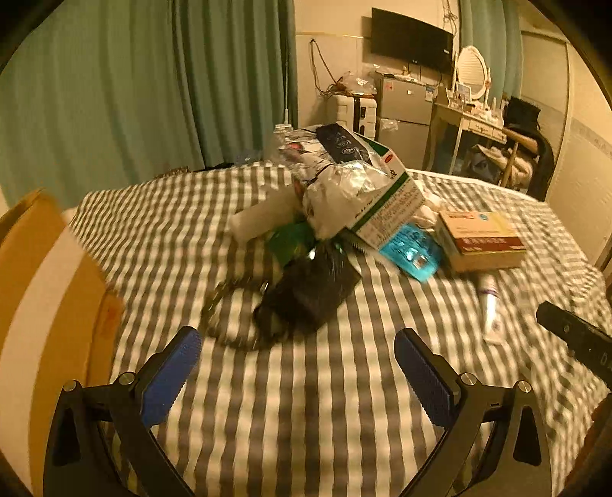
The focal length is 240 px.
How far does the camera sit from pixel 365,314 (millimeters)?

188 millimetres

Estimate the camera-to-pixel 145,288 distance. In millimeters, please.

209 millimetres

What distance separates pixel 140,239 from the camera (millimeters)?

253 millimetres

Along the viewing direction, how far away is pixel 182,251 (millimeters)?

237 millimetres

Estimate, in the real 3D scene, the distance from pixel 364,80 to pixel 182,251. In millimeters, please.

1613 millimetres

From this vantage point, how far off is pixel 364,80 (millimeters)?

1168 millimetres

